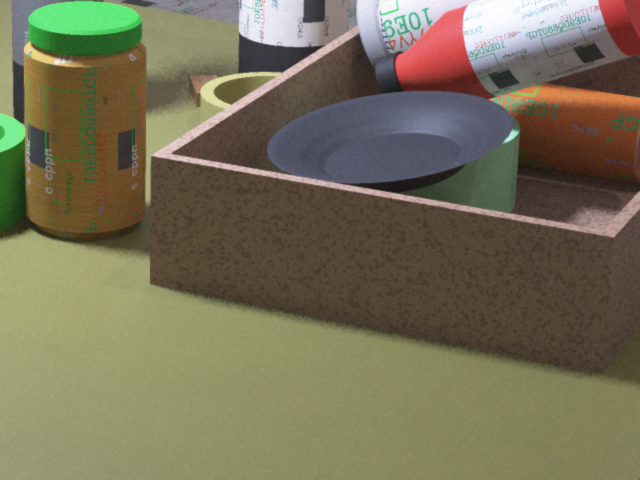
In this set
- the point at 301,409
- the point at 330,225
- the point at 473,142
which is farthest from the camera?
the point at 473,142

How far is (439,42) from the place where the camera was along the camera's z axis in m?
1.411

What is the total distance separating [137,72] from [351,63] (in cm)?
21.0

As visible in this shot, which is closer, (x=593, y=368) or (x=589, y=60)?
(x=593, y=368)

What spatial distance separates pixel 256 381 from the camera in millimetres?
1193

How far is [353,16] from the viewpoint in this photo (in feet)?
17.134

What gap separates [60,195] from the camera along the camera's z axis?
4.448ft

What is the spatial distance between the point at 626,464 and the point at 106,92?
15.38 inches

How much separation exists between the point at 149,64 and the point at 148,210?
29.9 cm

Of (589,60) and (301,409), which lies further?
(589,60)

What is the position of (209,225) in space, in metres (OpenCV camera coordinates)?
(-0.060, -0.008, 1.281)

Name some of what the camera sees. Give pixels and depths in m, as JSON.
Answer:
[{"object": "plate", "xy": [391, 139], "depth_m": 1.378}]

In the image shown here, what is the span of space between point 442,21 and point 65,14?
0.749 ft

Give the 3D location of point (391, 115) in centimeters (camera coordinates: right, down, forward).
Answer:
(4.2, -7.3, 139.4)

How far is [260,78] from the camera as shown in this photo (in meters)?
1.598

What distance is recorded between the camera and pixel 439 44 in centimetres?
141.1

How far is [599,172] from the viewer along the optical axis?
1473 mm

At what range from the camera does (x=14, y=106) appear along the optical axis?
5.145ft
